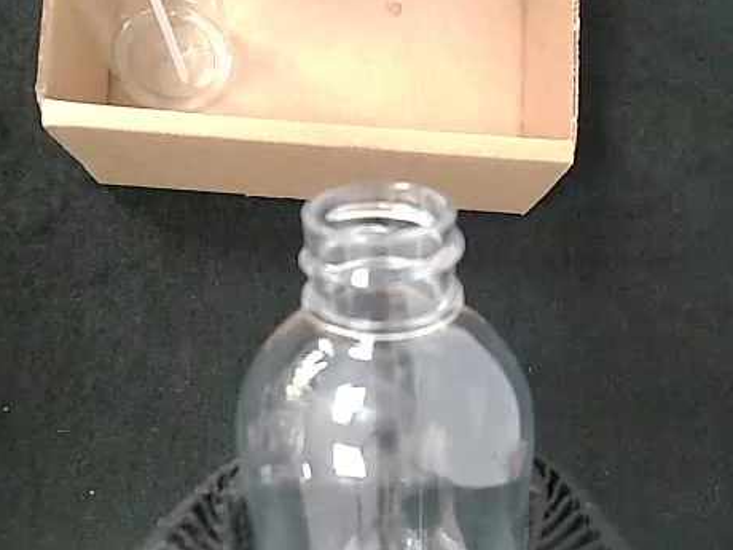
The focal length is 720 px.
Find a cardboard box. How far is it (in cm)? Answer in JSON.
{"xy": [446, 91], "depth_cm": 26.0}
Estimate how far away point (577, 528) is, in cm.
10.9
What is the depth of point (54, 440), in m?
0.239
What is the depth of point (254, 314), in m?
0.247
